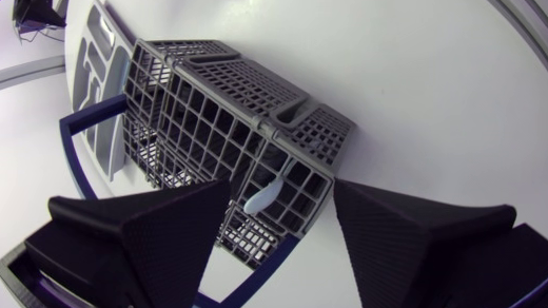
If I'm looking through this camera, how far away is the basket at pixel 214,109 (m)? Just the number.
0.178
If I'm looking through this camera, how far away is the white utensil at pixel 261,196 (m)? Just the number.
0.152
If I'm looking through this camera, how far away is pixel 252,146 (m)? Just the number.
0.172
